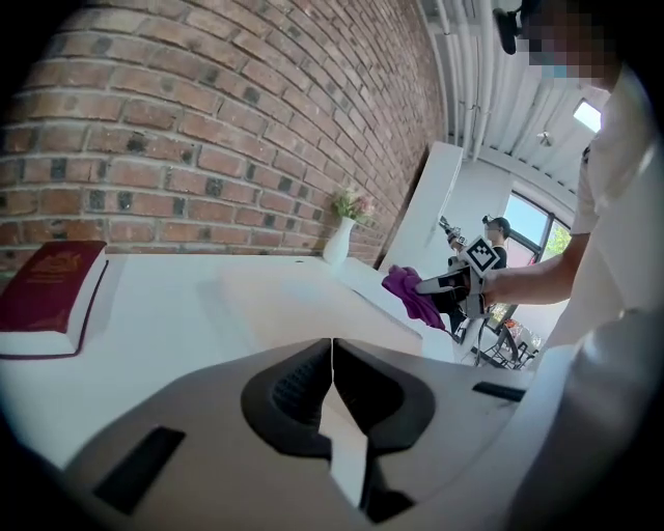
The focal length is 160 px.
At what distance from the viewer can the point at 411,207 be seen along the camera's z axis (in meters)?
1.24

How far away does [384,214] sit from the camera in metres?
1.10

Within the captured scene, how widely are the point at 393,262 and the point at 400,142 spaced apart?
0.94m

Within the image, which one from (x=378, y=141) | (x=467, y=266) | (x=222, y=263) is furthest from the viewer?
(x=378, y=141)

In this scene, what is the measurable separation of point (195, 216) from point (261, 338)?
32.7 centimetres

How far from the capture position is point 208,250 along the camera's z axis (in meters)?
0.36

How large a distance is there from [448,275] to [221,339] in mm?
408

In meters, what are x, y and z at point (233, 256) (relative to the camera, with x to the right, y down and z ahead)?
(-0.285, -0.023, 0.407)

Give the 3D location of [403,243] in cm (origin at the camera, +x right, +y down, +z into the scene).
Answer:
(60.4, -18.6, 129.8)

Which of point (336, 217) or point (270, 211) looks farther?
point (336, 217)

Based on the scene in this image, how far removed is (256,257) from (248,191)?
196 millimetres

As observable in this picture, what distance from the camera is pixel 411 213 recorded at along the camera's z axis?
1.24 meters

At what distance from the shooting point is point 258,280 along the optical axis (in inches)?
14.21

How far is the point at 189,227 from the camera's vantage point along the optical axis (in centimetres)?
29.6

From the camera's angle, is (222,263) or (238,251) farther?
(238,251)

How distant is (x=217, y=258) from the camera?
359 mm

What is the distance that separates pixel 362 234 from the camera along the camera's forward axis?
100.2cm
